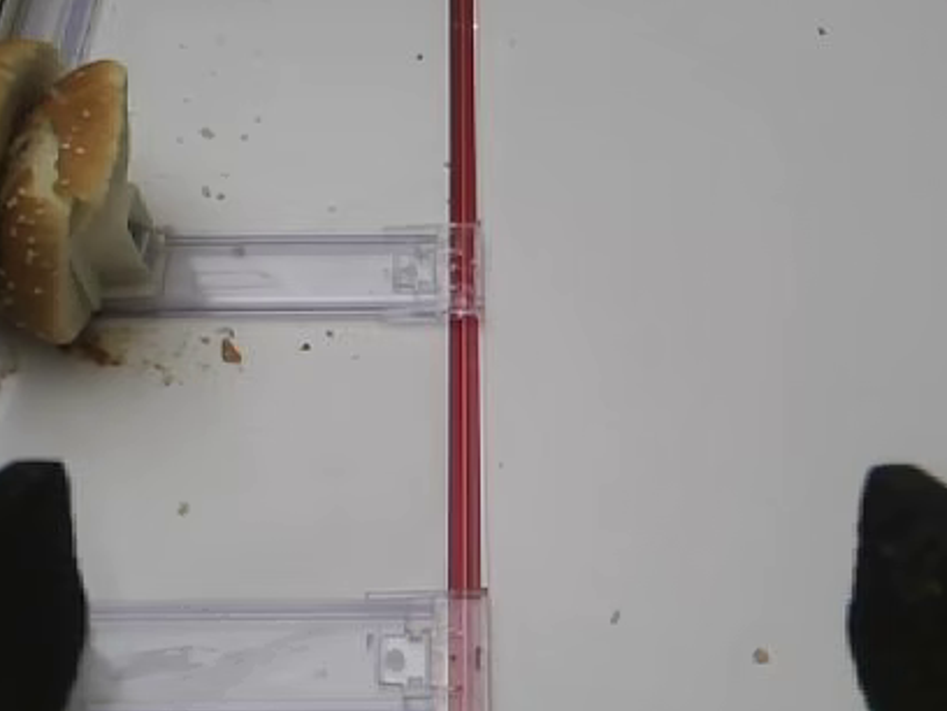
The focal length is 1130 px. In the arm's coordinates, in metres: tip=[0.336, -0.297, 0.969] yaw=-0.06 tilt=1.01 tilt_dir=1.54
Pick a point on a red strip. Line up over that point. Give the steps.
Red strip: at (465, 572)
Spot straight below the gripper: below the picture
Offset right in the picture ~ -0.010 m
Offset up in the picture ~ 0.076 m
Picture right, in the arm's axes = (cos(yaw), sin(yaw)) = (cos(-0.06), sin(-0.06)) = (0.998, -0.060)
Picture up, in the arm's axes = (-sin(yaw), cos(yaw)) = (0.060, 0.998)
Move = offset right * picture right + offset up * picture up = -0.010 * (0.998, -0.060) + 0.076 * (0.060, 0.998) = (-0.005, 0.076) m
Goal = tip + move = (0.336, -0.297) + (-0.005, 0.076) = (0.331, -0.221) m
Distance to move = sqrt((-0.005)**2 + 0.076**2) = 0.076 m
Lined up already (within 0.02 m)? 0.076 >= 0.02, so no
